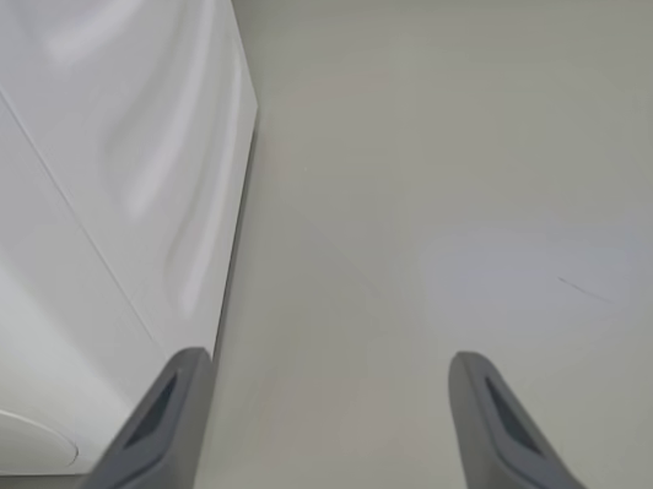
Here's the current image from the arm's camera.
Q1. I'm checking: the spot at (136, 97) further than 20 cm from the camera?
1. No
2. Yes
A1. 2

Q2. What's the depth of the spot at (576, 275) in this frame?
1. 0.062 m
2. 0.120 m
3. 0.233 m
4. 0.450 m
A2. 4

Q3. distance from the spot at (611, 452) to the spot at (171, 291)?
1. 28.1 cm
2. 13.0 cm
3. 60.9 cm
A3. 1

